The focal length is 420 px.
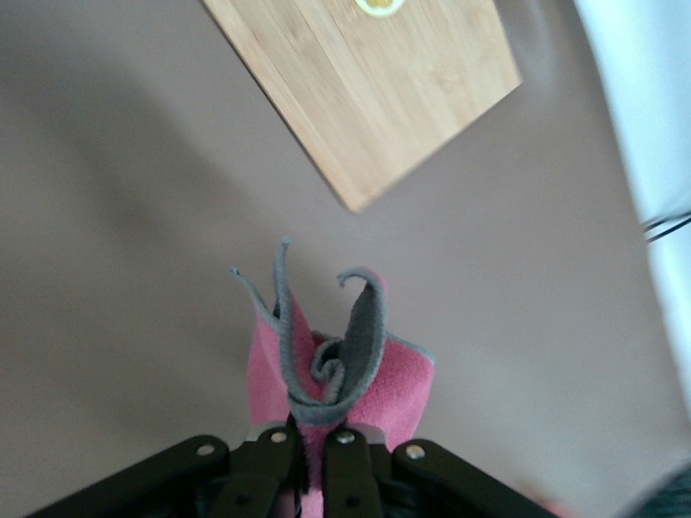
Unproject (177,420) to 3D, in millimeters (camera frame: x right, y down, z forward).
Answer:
(-199, 182, 483)

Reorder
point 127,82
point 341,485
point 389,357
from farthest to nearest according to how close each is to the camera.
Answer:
point 127,82 → point 389,357 → point 341,485

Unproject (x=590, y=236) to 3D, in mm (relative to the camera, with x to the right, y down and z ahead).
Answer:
(347, -39, 599)

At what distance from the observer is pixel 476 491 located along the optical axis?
94mm

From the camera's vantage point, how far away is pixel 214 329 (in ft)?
1.505

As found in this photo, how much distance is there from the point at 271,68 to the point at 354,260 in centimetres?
21.9

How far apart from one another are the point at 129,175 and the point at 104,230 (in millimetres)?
57

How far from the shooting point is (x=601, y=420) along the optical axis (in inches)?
31.77

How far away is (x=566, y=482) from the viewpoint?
33.75 inches

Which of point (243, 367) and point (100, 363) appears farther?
point (243, 367)

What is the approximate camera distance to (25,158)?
34.3cm

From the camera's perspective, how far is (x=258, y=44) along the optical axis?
36.1 cm

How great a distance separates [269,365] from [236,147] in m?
0.296

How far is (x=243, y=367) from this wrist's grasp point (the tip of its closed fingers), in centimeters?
34.8

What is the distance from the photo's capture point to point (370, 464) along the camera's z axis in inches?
4.14

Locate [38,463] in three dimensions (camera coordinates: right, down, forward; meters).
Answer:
(-0.333, 0.215, 0.446)

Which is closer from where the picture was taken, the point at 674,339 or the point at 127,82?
the point at 127,82

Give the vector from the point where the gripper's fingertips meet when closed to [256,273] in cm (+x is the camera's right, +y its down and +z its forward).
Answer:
(-8.9, -5.2, 28.7)

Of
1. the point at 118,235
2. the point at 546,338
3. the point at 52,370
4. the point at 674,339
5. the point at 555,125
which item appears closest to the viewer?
the point at 118,235

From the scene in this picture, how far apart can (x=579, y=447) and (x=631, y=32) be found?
72.5 cm

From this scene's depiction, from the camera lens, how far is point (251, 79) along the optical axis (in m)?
0.377

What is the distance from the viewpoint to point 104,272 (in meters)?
0.398

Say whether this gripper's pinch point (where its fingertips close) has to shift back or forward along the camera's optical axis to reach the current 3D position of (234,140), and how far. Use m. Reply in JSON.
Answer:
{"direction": "forward", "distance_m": 0.228}

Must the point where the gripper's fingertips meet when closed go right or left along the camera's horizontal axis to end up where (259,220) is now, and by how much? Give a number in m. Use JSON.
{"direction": "left", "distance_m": 0.081}

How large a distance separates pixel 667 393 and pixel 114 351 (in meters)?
1.000

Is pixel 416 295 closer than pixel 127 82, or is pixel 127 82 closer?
pixel 127 82

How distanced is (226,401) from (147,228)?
0.228m
